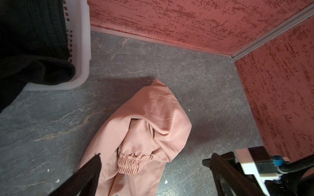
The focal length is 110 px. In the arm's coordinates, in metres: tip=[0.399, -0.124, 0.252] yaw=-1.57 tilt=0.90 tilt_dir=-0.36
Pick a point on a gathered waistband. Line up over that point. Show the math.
Gathered waistband: pixel (131, 163)
Where the gripper would land: (124, 149)
Error right in the picture ≈ 0.017 m
Error up in the picture ≈ -0.024 m
Picture right, in the arm's axes = (cos(yaw), sin(yaw)) = (cos(-1.57), sin(-1.57)) = (0.001, -1.000)
Picture up, in the arm's axes = (-sin(yaw), cos(yaw)) = (1.000, 0.001)
Move = error right · picture right + error up · picture up = 0.017 · (0.001, -1.000) + (-0.024) · (1.000, 0.001) = (-0.024, -0.017) m
Target = tip + move = (0.399, -0.124) + (-0.024, -0.017) = (0.375, -0.141) m
Distance to move = √((-0.024)² + (-0.017)²) = 0.029 m
Lined up to begin with (within 0.02 m)? 0.029 ≥ 0.02, so no
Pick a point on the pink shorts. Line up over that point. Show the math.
Pink shorts: pixel (144, 135)
Where the gripper would land: (124, 149)
Error right in the picture ≈ 0.033 m
Error up in the picture ≈ 0.026 m
Picture right, in the arm's axes = (cos(yaw), sin(yaw)) = (cos(-1.57), sin(-1.57)) = (0.001, -1.000)
Picture up, in the arm's axes = (-sin(yaw), cos(yaw)) = (1.000, 0.001)
Move = error right · picture right + error up · picture up = 0.033 · (0.001, -1.000) + 0.026 · (1.000, 0.001) = (0.026, -0.033) m
Target = tip + move = (0.399, -0.124) + (0.026, -0.033) = (0.425, -0.157) m
Distance to move = √(0.026² + (-0.033)²) = 0.042 m
Lined up to begin with (within 0.02 m)? 0.042 ≥ 0.02, so no
